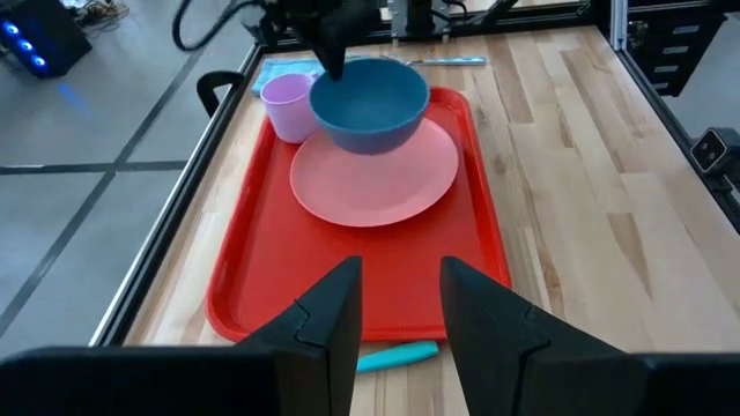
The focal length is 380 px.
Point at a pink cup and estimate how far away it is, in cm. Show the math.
Location: (283, 94)
Edges: (286, 74), (291, 142)
Size in pixels = √((291 − 286)² + (142 − 74)²) = 68 px
Real size ≈ 10.9 cm
Depth = focal length × real size ÷ size in pixels = 380 × 10.9 ÷ 68 = 60.9 cm
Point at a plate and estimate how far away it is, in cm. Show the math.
Location: (359, 190)
Edges: (292, 185), (458, 166)
Size in pixels = √((458 − 292)² + (185 − 166)²) = 167 px
Real size ≈ 23.9 cm
Depth = focal length × real size ÷ size in pixels = 380 × 23.9 ÷ 167 = 54.4 cm
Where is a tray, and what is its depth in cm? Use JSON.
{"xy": [283, 246], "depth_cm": 49.8}
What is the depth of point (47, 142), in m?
2.326
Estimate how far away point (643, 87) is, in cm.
62.1
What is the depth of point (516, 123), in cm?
60.2
